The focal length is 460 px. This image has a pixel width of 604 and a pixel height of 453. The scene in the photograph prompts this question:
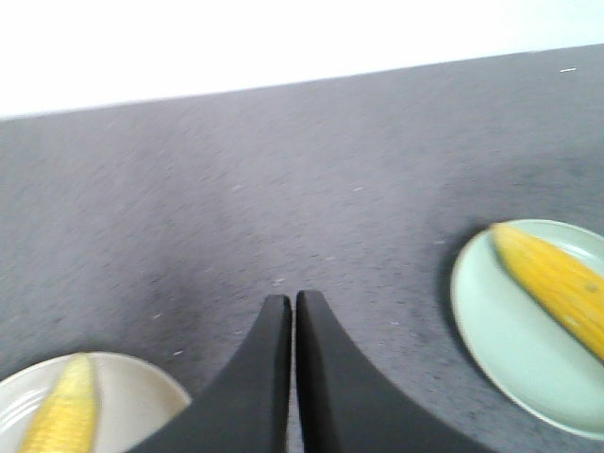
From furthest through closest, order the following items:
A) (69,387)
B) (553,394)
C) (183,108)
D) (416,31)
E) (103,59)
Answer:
(416,31) > (183,108) > (103,59) > (553,394) > (69,387)

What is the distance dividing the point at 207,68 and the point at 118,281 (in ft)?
0.870

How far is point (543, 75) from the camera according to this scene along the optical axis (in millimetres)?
627

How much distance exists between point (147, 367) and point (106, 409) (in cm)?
4.0

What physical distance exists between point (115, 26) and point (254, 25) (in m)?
0.142

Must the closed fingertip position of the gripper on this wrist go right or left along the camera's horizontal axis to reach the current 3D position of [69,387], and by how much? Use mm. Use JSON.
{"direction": "left", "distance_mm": 151}

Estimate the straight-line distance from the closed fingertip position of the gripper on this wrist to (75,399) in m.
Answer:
0.260

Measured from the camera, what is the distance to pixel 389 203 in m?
0.477

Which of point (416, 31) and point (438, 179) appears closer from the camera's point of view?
point (438, 179)

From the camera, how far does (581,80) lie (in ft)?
2.058

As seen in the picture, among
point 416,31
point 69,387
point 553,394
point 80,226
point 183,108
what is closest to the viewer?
point 69,387

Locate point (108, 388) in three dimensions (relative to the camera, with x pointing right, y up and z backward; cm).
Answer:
(-13.3, -13.2, -33.4)

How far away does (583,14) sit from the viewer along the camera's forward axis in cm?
63.2

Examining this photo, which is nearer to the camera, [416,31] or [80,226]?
[80,226]

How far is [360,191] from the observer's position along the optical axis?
48.4cm

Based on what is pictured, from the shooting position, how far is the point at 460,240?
45.4cm

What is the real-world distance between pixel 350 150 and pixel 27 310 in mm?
344

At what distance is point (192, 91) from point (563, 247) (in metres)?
0.427

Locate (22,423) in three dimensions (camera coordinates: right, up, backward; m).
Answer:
(-0.186, -0.151, -0.320)

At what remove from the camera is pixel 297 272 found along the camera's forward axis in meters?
0.420

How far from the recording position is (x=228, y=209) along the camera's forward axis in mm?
458

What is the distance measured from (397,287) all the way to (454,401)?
10.1cm

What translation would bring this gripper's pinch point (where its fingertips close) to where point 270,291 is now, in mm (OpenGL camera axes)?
(-21, -47, -287)

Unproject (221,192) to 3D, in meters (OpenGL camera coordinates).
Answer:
(-0.073, 0.011, -0.470)

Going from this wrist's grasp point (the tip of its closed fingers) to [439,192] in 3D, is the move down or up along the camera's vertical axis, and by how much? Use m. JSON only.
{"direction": "up", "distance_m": 0.041}

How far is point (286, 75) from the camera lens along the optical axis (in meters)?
0.577

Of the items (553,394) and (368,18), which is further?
(368,18)
